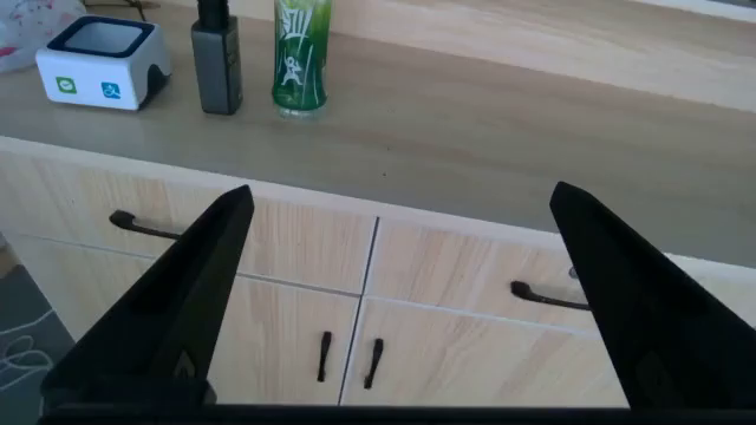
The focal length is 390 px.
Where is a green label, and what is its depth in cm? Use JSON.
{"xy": [300, 59], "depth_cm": 43.7}
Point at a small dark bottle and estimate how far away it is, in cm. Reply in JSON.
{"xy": [217, 65], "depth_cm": 42.6}
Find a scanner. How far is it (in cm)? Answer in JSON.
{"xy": [100, 65], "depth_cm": 41.5}
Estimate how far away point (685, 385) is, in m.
0.071
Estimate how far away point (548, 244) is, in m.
0.421
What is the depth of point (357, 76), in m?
0.625
